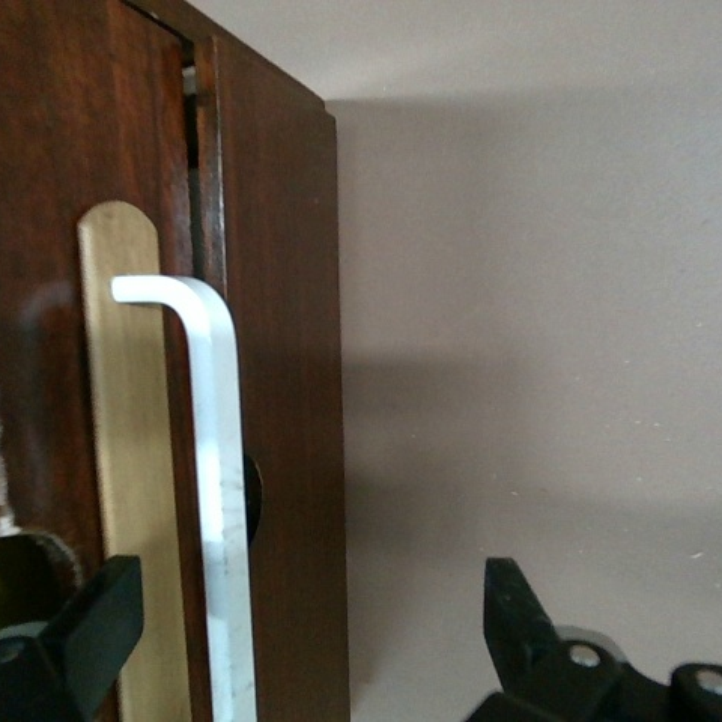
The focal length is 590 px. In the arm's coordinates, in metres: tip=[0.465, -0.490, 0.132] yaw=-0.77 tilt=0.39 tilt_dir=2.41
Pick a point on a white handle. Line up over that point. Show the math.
White handle: pixel (211, 495)
Going straight down, the gripper lands at: (435, 462)
Error right in the image ≈ -0.019 m
Error up in the image ≈ 0.030 m (measured in the arm's xy plane; from this camera angle, the point appears below the landing spot)
Image right, in the arm's axes = (cos(yaw), sin(yaw)) = (cos(-0.77), sin(-0.77)) = (0.718, -0.696)
Image up, in the arm's axes = (-sin(yaw), cos(yaw)) = (0.696, 0.718)
Move = error right × image right + error up × image up = -0.019 × (0.718, -0.696) + 0.030 × (0.696, 0.718) = (0.007, 0.035) m
Goal = tip + move = (0.465, -0.490) + (0.007, 0.035) = (0.472, -0.455) m
Length of the move = √(0.007² + 0.035²) = 0.036 m
Lined up before moving (within 0.02 m)? 0.036 ≥ 0.02, so no
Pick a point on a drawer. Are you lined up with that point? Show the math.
Drawer: pixel (140, 450)
Going straight down, the gripper lands at: (435, 462)
Error right in the image ≈ -0.048 m
Error up in the image ≈ 0.038 m
Image right, in the arm's axes = (cos(yaw), sin(yaw)) = (cos(-0.77), sin(-0.77)) = (0.718, -0.696)
Image up, in the arm's axes = (-sin(yaw), cos(yaw)) = (0.696, 0.718)
Move = error right × image right + error up × image up = -0.048 × (0.718, -0.696) + 0.038 × (0.696, 0.718) = (-0.008, 0.061) m
Goal = tip + move = (0.465, -0.490) + (-0.008, 0.061) = (0.457, -0.429) m
Length of the move = √((-0.008)² + 0.061²) = 0.062 m
Lined up (within 0.02 m)? 0.062 ≥ 0.02, so no
